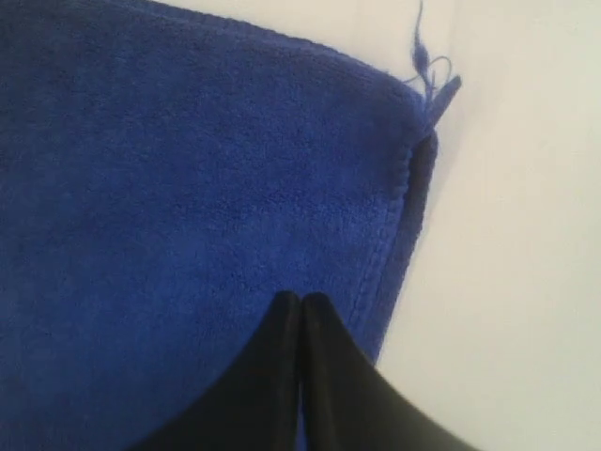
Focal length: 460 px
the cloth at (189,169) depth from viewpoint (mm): 168
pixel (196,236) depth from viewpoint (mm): 164
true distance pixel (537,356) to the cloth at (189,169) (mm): 132
